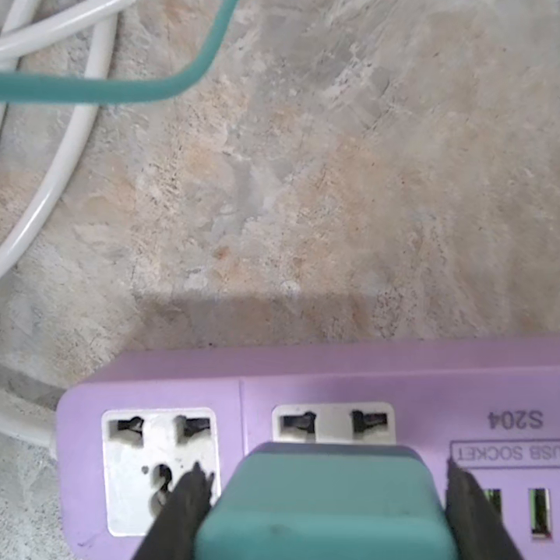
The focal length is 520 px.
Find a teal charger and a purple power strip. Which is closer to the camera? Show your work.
Teal charger: at (324, 553), depth ≈ 7.8 cm
Purple power strip: at (511, 407), depth ≈ 14.2 cm
Compare the depths: 7.8 < 14.2
Closer: teal charger
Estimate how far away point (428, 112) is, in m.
0.17
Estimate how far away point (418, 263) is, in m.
0.17
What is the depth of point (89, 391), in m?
0.15
